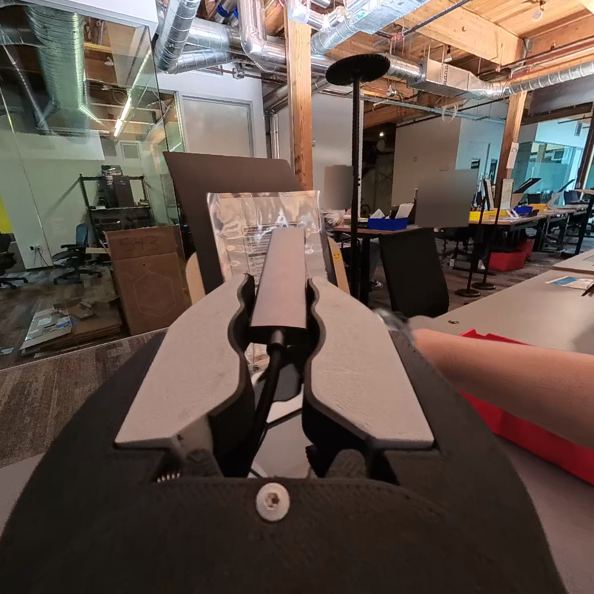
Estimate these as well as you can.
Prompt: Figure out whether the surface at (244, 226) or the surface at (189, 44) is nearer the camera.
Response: the surface at (244, 226)

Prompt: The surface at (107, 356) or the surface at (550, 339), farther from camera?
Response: the surface at (107, 356)

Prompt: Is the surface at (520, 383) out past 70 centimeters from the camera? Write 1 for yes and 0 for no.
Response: 0

